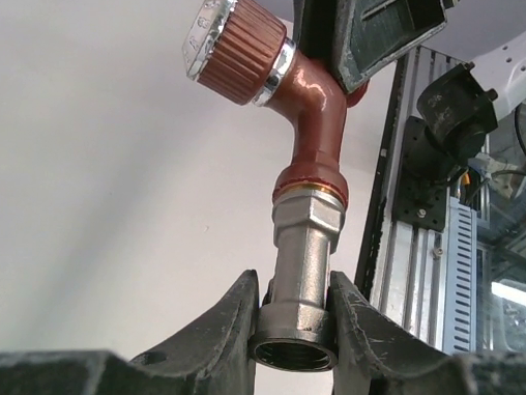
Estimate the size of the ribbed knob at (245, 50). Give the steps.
True size ≈ 3.6 cm
Edges: (224, 94), (265, 11)
Apparent size = √((265 − 224)² + (94 − 11)²) = 93 px
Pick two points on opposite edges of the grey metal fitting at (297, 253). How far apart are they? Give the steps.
True size ≈ 6.1 cm
Edges: (292, 370), (301, 188)
Apparent size = √((301 − 292)² + (370 − 188)²) = 182 px
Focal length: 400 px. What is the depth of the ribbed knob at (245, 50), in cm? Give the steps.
Depth = focal length × true size / apparent size = 400 × 3.6 / 93 = 15.5 cm
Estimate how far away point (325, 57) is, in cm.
19.2
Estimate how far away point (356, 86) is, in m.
0.179
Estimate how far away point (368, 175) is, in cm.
55.4
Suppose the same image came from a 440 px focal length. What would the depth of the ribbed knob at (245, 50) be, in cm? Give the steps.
Depth = focal length × true size / apparent size = 440 × 3.6 / 93 = 17.0 cm
